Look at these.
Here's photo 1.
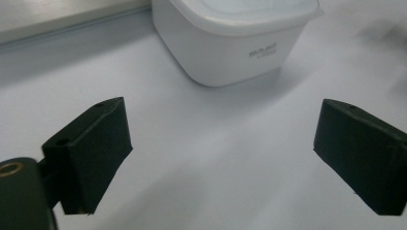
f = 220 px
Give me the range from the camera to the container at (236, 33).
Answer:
roughly 135 mm
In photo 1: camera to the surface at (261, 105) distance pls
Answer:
roughly 184 mm
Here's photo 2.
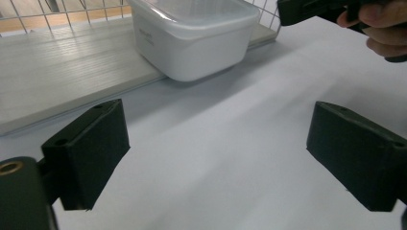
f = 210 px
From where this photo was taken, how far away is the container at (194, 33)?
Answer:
roughly 184 mm
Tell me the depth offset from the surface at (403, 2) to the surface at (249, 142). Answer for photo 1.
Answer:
roughly -233 mm
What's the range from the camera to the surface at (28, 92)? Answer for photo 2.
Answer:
roughly 186 mm
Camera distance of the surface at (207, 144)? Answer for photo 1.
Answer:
roughly 152 mm
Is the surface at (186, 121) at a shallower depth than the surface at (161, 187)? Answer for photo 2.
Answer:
nope
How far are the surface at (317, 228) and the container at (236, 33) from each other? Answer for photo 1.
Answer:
roughly 124 mm
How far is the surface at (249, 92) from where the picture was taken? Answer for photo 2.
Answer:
roughly 256 mm
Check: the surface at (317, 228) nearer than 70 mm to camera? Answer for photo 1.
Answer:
nope
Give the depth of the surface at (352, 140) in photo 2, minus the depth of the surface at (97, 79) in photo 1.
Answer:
-99 mm
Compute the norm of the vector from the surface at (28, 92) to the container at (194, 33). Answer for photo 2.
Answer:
roughly 159 mm
